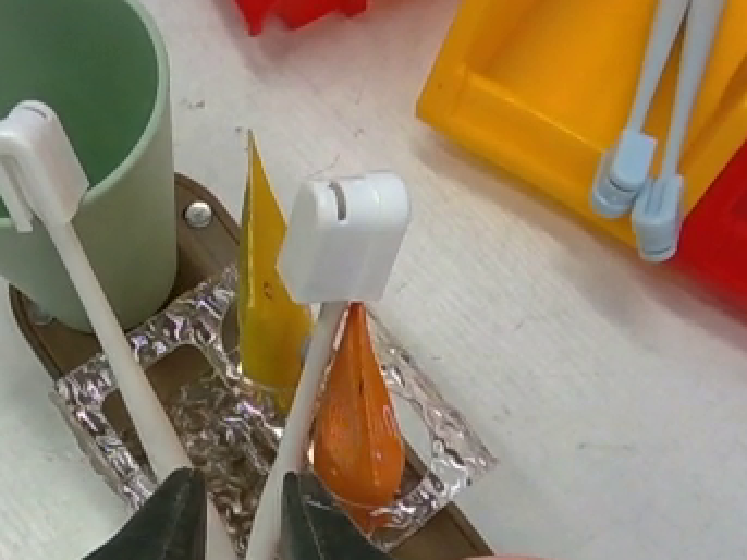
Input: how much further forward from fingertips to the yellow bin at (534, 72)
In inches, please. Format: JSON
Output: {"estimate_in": 11.4}
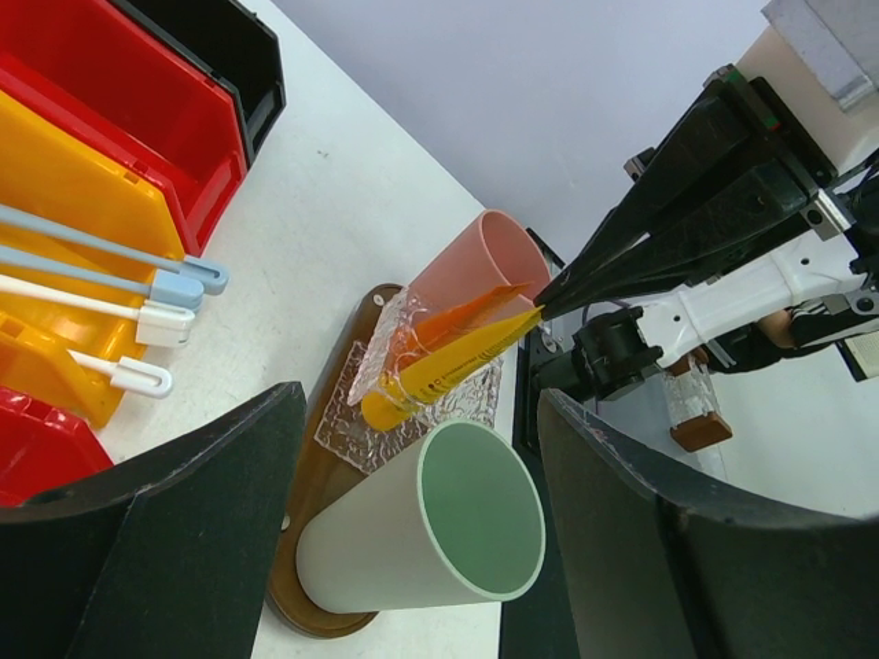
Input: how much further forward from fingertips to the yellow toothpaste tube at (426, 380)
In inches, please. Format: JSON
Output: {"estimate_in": 4.1}
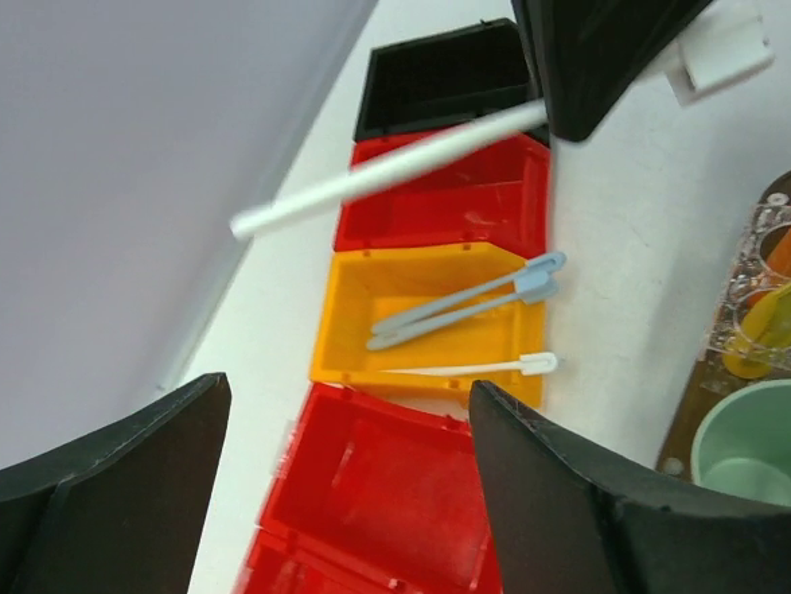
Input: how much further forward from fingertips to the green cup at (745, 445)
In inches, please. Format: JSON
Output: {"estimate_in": 2.7}
